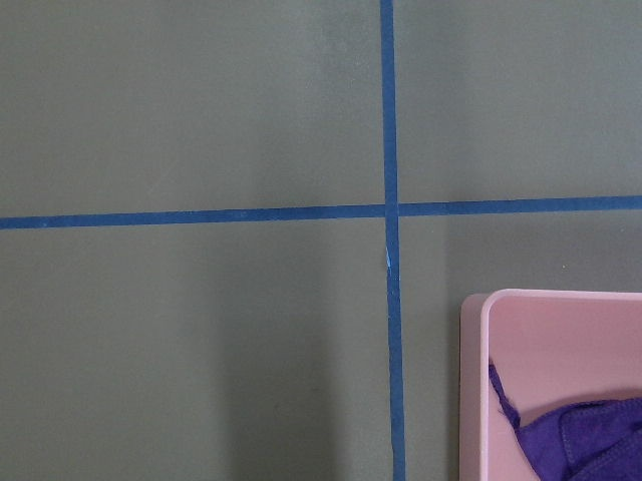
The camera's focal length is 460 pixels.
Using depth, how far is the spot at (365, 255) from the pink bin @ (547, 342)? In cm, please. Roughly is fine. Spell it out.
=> fifteen centimetres
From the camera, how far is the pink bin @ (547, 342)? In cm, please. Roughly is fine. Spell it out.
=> thirty-five centimetres
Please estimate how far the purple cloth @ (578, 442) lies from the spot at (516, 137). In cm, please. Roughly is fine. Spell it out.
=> twenty-three centimetres
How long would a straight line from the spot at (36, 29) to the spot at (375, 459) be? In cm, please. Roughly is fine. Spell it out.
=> forty-six centimetres
